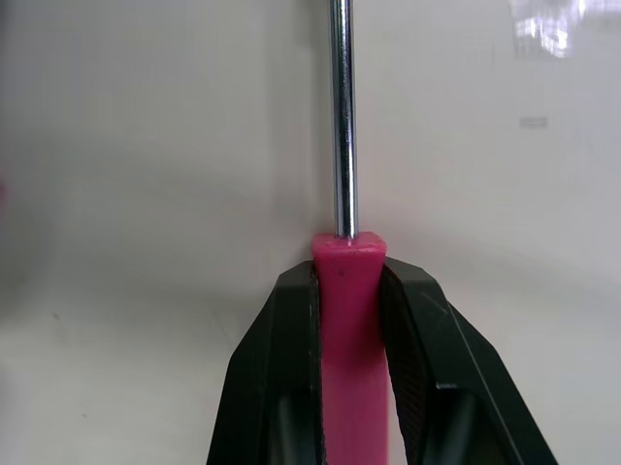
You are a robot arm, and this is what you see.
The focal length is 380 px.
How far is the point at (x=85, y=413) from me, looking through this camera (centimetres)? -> Estimated at 11.5 cm.
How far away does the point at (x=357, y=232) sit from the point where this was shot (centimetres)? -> Around 9.8 cm.
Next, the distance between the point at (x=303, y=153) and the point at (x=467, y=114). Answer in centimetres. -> Around 4.3 cm, point to point.
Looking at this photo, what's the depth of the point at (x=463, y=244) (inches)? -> 4.0 in or so.
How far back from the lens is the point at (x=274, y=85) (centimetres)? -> I'd estimate 9.6 cm.
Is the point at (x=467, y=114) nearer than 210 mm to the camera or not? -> Yes.
